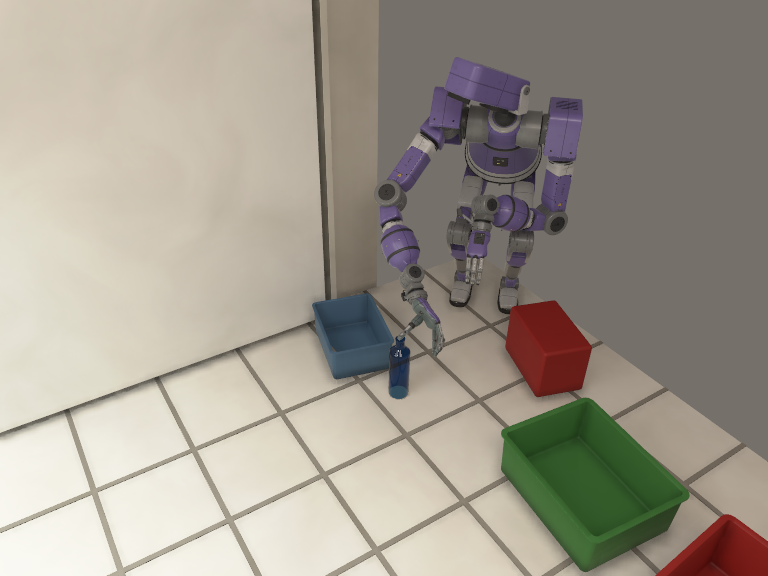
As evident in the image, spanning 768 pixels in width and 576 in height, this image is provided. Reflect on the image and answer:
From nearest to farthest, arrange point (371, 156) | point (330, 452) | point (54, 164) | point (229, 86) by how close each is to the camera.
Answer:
point (54, 164)
point (229, 86)
point (330, 452)
point (371, 156)

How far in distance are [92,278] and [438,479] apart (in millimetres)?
1209

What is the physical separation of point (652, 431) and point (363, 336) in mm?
1064

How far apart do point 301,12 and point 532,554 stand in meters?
1.668

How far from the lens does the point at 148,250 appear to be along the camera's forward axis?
2.068m

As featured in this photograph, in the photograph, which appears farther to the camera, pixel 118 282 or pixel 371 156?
pixel 371 156

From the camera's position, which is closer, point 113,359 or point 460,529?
point 460,529

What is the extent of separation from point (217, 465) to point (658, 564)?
4.216 feet

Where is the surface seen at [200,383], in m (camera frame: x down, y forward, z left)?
(0.334, 2.329, 0.642)

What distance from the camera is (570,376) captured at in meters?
2.265

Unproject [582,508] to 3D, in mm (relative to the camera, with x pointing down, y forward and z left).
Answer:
(635, 1915, -571)

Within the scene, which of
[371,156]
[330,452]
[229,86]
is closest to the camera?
[229,86]

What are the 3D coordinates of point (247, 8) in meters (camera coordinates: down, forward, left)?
(-0.783, 1.864, 0.382)

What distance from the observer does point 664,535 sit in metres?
1.855

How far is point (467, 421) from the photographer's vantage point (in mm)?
2198

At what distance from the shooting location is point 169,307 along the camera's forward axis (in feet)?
7.257

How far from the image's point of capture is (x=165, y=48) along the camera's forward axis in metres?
1.799

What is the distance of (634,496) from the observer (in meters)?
1.951

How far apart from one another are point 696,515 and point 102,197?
1.933 m

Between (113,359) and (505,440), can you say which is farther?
(113,359)

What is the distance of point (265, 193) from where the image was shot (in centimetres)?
219.4

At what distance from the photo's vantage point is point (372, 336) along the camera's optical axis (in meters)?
2.547

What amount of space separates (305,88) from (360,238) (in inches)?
28.27
